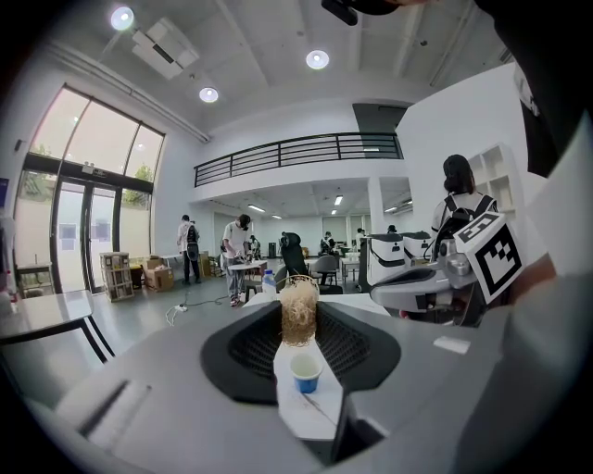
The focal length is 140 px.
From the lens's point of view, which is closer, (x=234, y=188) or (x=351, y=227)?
(x=234, y=188)

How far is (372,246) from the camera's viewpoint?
78.14 inches

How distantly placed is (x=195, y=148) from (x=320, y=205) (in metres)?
4.865

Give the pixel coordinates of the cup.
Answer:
[306,372]

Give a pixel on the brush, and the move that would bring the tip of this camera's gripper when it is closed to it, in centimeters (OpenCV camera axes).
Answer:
(298, 312), offset (-0.5, 0.5, -1.3)

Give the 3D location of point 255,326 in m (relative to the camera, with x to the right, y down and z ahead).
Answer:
(-0.024, 0.054, 0.073)

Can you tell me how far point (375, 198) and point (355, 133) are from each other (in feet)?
6.055

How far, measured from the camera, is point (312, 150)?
3.211m

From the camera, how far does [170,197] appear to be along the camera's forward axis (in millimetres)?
3107

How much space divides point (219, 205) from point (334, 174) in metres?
4.429

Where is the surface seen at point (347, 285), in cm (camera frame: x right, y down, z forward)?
(121.3, 117.6, 300.6)

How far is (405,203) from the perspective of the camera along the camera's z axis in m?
3.920

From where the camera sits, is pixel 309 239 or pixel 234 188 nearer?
pixel 234 188

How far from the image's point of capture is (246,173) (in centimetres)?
341.5

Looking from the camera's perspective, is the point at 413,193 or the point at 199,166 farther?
the point at 199,166

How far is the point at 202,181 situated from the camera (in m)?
3.899

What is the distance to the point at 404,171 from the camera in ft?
8.473

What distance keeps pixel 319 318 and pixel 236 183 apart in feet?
13.150

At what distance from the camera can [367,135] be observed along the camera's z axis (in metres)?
2.940
